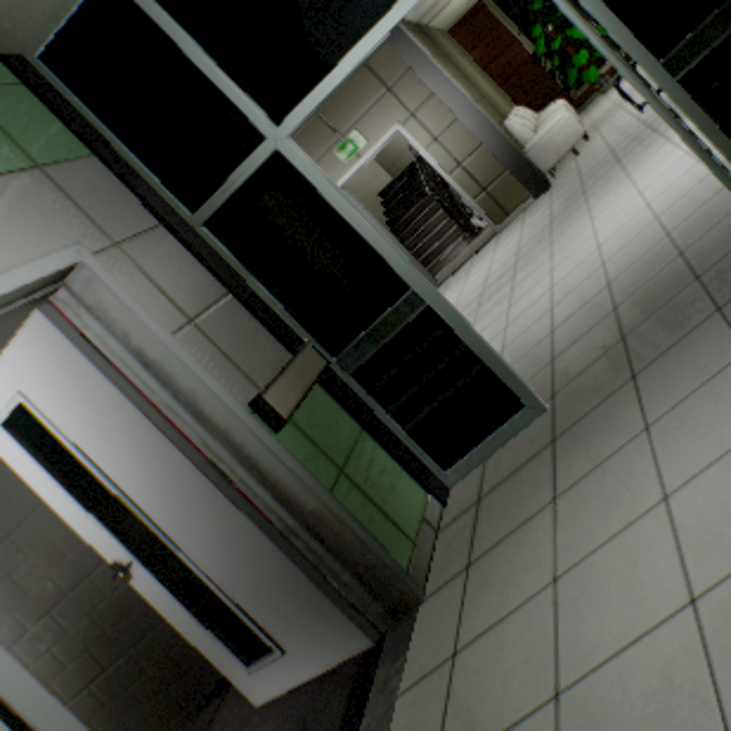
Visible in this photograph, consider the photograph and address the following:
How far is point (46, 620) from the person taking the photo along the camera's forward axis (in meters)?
5.30

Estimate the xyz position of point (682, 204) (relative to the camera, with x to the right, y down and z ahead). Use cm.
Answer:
(215, -109, 482)

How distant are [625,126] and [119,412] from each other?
7880mm

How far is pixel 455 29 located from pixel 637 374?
1388 centimetres

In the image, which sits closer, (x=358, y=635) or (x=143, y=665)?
(x=358, y=635)

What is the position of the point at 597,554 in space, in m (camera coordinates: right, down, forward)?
(0.81, 0.62, 2.72)

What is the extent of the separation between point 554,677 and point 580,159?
28.9 feet

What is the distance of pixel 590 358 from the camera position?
4.12 meters

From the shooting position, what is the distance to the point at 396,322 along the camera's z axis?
13.5ft

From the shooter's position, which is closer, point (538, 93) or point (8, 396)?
point (8, 396)

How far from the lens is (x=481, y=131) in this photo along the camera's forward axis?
398 inches

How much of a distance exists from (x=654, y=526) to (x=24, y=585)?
4.07 metres

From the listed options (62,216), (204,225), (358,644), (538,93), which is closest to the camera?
(62,216)

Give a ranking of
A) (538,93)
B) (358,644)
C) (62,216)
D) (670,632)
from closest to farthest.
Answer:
(670,632) < (62,216) < (358,644) < (538,93)

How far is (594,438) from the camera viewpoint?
133 inches

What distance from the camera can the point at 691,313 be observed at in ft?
11.4

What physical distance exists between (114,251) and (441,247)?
9.84 metres

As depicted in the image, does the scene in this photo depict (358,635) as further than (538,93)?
No

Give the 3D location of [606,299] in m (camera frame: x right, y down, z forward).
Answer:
(1.52, -0.43, 4.63)

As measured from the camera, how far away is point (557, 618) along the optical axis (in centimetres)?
265

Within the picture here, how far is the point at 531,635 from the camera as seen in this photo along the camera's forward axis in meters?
2.71

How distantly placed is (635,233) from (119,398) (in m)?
3.61

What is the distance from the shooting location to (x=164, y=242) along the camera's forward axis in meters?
3.92
